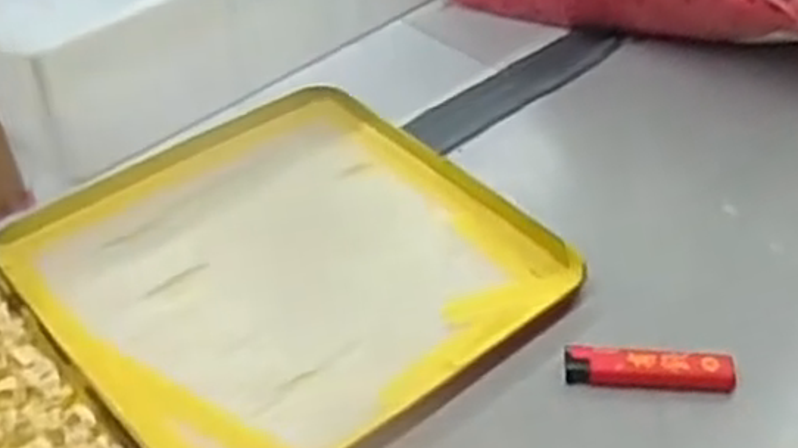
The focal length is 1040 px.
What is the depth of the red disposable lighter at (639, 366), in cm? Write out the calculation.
Opposite edges: (564, 364), (737, 375)
Actual size: about 8.3 cm
Size in pixels = sqrt((737 - 564)^2 + (375 - 364)^2) = 173 px
Distance from the camera = focal length * actual size / size in pixels = 1040 * 8.3 / 173 = 49.9 cm
